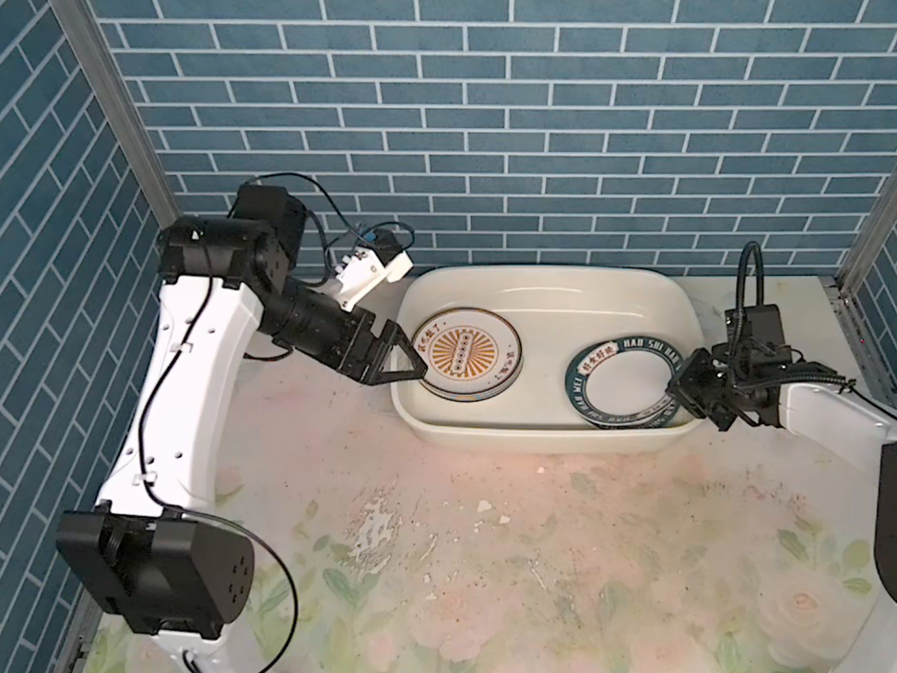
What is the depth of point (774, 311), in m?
0.79
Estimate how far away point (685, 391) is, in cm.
88.4
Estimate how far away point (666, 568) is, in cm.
89.9
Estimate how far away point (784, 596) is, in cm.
87.7
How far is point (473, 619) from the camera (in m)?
0.86
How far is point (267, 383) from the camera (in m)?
1.10
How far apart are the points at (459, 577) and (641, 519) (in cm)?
26.4
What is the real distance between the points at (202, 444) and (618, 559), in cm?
60.9
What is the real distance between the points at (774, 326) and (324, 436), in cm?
65.4
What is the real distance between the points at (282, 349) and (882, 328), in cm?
102.6
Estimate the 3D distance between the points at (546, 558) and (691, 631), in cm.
20.2
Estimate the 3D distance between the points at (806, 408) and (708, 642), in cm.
35.5
